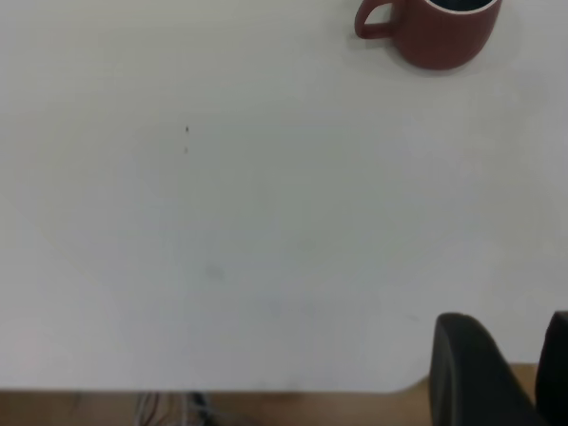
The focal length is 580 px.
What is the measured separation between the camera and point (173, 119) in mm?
547

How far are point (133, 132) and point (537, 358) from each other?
1.319 feet

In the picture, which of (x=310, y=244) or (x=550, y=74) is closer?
(x=310, y=244)

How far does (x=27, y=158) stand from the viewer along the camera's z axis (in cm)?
53.9

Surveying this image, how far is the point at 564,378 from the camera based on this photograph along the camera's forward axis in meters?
0.116

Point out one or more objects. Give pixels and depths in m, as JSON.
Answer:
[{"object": "red cup", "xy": [440, 26], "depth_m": 0.487}]

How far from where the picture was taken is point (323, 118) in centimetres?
54.4

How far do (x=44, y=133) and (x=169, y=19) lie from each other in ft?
0.536

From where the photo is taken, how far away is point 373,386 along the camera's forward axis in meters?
0.475

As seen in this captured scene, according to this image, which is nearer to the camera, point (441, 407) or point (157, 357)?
point (441, 407)

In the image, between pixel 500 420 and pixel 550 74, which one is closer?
pixel 500 420

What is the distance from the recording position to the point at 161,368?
483 mm

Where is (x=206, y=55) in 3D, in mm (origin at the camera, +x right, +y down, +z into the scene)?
(-74, -152, 566)

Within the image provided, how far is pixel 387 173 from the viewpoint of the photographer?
52.6 cm

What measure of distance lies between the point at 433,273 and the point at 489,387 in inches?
16.45

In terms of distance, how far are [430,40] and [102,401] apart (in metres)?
0.476

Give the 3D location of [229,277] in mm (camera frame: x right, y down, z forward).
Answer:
(-47, 56, 503)

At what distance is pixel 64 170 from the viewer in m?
0.535
